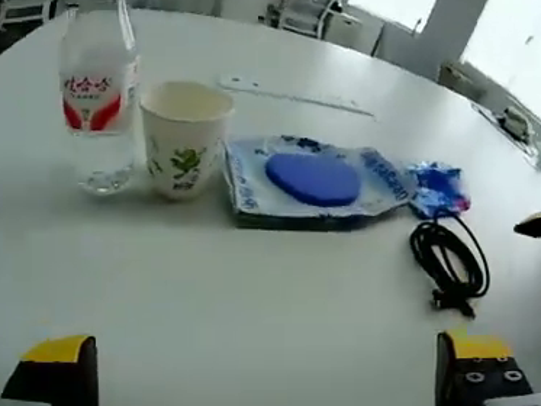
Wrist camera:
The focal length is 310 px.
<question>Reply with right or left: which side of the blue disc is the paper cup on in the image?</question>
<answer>left</answer>
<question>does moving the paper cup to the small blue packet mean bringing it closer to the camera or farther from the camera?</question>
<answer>farther</answer>
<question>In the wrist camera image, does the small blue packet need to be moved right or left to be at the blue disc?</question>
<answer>left</answer>
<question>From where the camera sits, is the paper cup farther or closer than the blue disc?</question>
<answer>closer</answer>
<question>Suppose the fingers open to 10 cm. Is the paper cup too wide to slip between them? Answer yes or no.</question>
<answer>No</answer>
